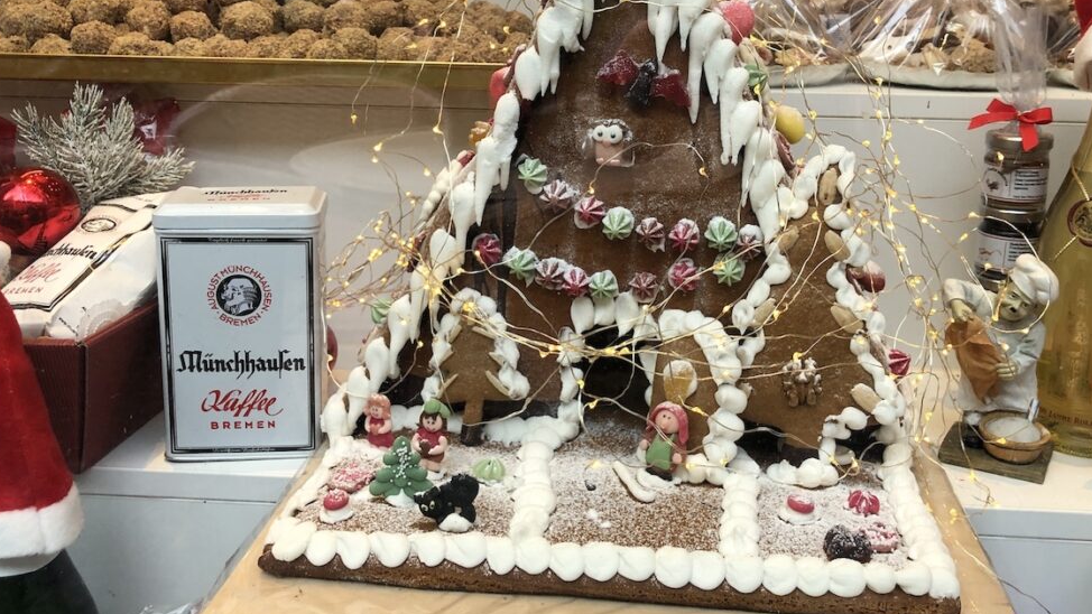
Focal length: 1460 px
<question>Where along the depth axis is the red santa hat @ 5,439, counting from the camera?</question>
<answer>Around 82.9 centimetres.</answer>
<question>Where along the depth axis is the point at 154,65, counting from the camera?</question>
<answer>Around 102.7 centimetres.</answer>
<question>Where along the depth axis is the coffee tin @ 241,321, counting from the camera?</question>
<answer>Around 91.4 centimetres.</answer>
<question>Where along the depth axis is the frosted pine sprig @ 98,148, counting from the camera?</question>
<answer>Around 103.6 centimetres.</answer>
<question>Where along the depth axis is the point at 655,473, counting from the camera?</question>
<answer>Around 85.0 centimetres.</answer>
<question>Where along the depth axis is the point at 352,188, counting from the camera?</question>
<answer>Around 110.7 centimetres.</answer>
